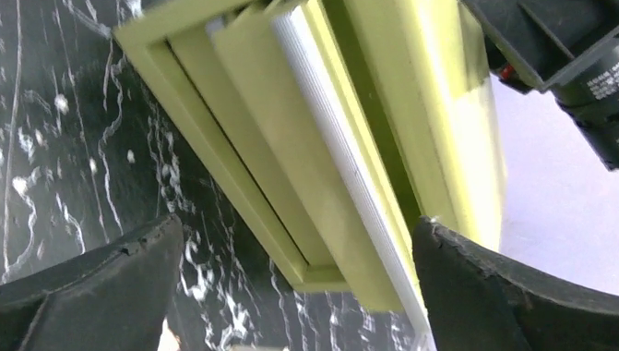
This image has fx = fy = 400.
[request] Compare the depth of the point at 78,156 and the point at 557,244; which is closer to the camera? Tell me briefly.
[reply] The point at 78,156 is closest.
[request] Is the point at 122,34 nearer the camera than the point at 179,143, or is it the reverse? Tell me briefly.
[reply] That's the point at 122,34.
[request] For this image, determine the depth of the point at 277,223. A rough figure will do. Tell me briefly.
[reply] Estimated at 32cm.
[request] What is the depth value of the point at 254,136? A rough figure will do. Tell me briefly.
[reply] It's roughly 27cm from the lens.
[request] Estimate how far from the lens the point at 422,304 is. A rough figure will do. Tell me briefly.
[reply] I'd say 27cm.
